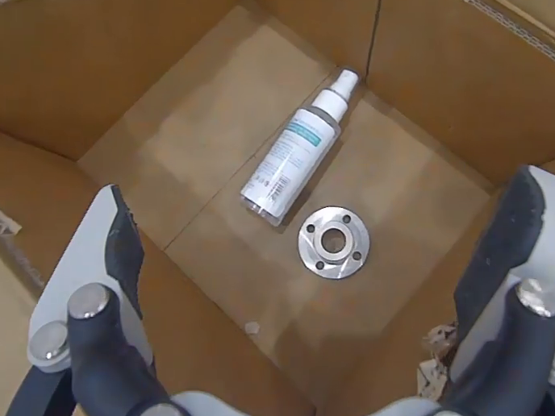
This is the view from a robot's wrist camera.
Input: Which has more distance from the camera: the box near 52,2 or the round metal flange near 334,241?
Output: the round metal flange
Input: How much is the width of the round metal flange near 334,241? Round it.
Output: 6 cm
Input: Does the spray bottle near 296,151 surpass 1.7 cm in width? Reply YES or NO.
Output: YES
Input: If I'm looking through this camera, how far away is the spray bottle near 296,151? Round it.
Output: 29 cm
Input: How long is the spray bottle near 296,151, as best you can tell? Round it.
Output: 14 cm
